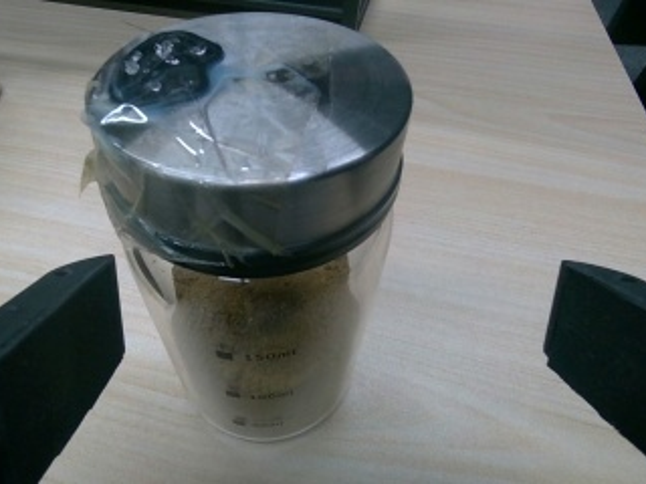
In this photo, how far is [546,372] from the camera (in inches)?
5.33

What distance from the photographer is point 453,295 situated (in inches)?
5.94

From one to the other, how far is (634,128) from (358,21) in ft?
0.51

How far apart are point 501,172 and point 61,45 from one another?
0.854 feet

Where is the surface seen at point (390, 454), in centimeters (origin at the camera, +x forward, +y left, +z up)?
(11.8, -1.8, -5.7)

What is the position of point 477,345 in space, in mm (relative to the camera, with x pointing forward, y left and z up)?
(139, -48, -32)

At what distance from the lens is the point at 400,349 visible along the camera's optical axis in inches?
5.41

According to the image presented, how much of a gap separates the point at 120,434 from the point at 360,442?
0.07 metres

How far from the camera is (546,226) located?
0.564 feet

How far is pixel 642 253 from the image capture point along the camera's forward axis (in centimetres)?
16.5

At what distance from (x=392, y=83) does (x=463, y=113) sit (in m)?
0.17

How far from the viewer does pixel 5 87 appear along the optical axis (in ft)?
0.73

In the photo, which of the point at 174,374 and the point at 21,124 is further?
the point at 21,124

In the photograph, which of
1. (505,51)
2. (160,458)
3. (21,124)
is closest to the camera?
(160,458)

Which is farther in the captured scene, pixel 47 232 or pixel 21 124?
pixel 21 124

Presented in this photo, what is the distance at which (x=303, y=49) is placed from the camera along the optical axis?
66 mm

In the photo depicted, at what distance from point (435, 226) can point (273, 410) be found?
0.332 ft

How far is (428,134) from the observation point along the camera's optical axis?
0.21 metres

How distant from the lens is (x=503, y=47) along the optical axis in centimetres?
26.1

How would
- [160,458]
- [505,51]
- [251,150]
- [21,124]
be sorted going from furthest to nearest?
[505,51] > [21,124] > [160,458] > [251,150]

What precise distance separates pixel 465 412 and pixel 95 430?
4.06 inches

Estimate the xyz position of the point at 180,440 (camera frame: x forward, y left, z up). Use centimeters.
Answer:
(11.7, 3.9, -5.5)
